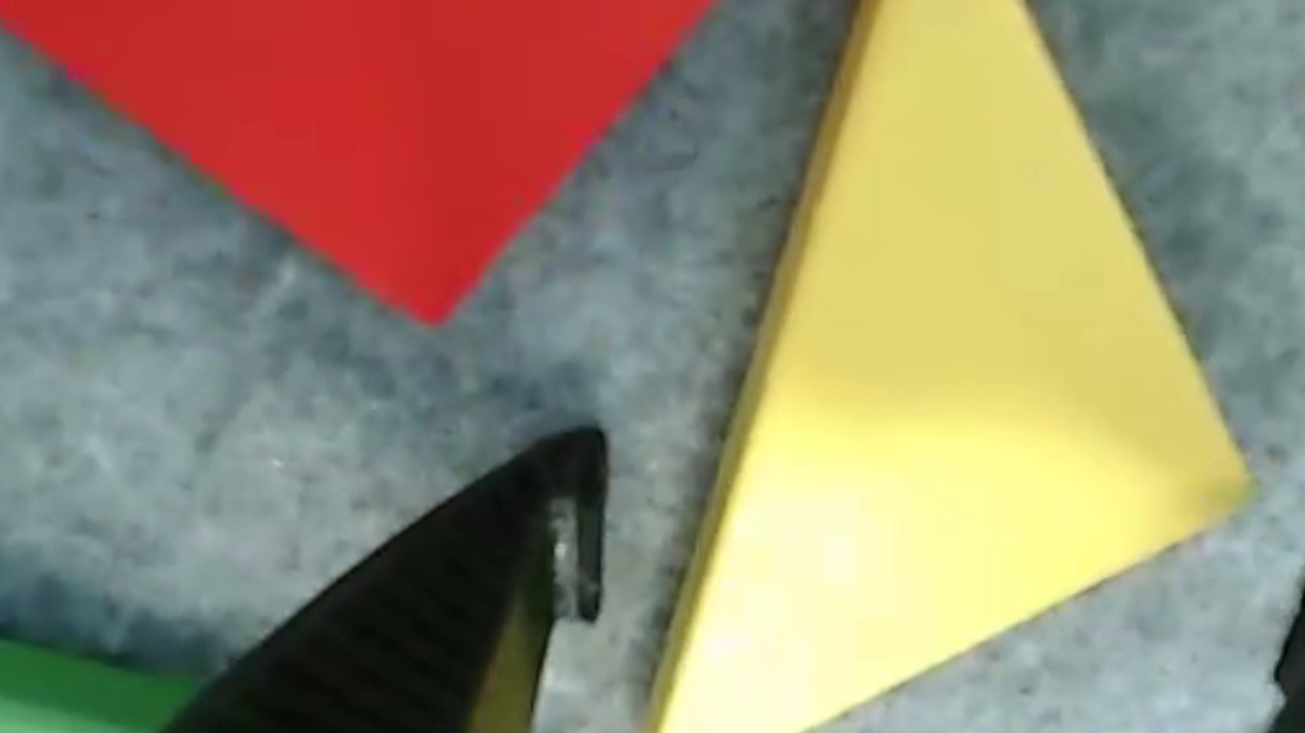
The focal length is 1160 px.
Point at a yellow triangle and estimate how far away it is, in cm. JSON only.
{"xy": [936, 376], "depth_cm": 10.8}
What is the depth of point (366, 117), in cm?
9.7
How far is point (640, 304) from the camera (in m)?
0.11
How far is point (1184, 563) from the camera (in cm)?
12.5
